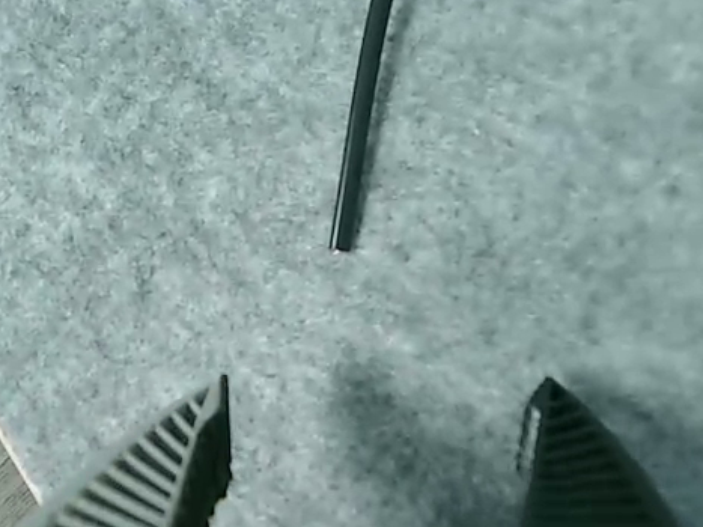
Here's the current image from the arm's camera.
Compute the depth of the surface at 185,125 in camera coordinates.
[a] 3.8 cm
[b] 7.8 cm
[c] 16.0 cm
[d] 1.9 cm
[c] 16.0 cm
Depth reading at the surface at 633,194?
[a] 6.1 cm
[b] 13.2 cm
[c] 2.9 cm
[b] 13.2 cm
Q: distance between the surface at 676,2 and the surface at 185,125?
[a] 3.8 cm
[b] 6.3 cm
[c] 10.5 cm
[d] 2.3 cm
[c] 10.5 cm
